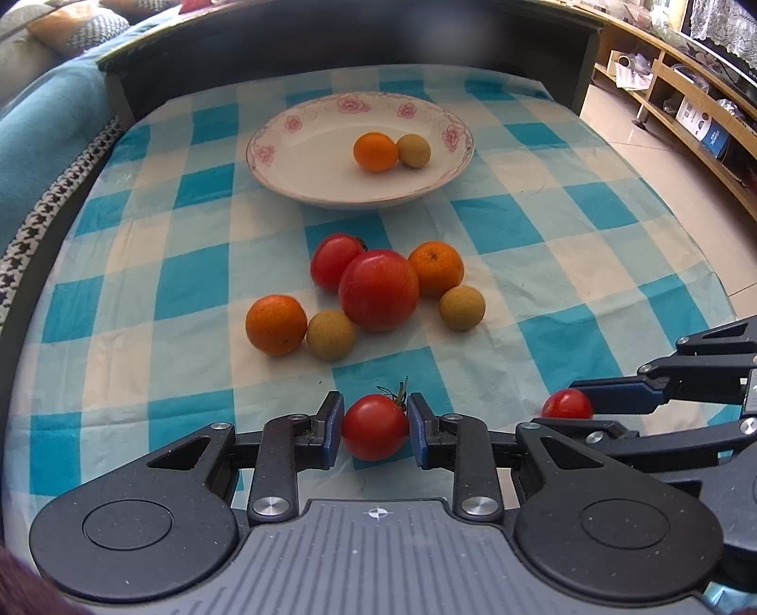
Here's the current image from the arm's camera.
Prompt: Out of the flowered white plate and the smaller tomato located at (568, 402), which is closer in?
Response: the smaller tomato

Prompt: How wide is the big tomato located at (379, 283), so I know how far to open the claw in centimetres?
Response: 4.1 centimeters

